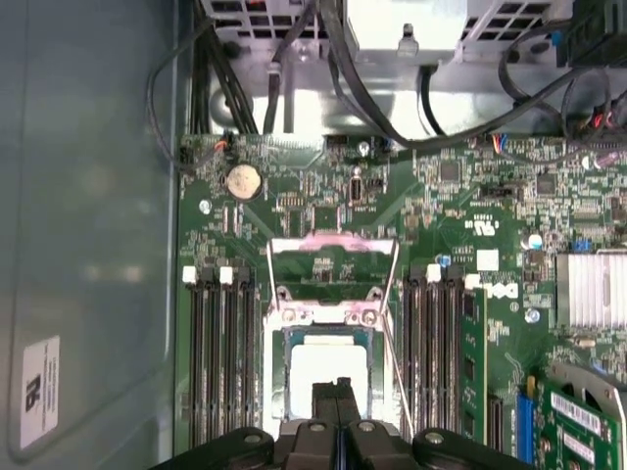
pixel [342, 127] observed depth = 248 millimetres.
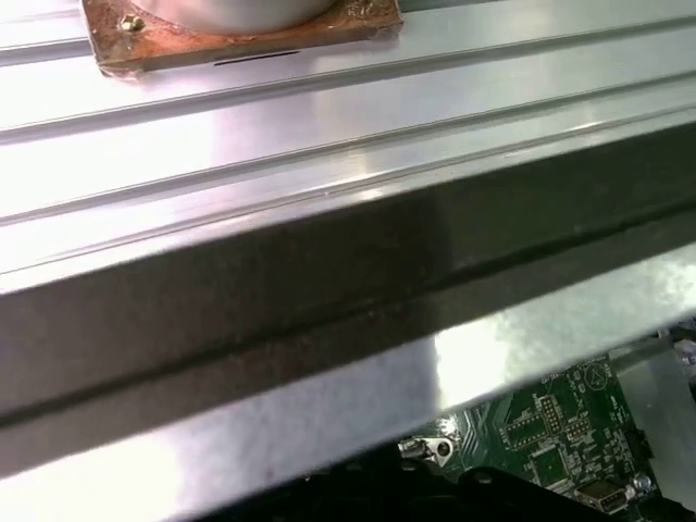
the copper-coloured plate at [207, 46] observed depth = 208 millimetres.
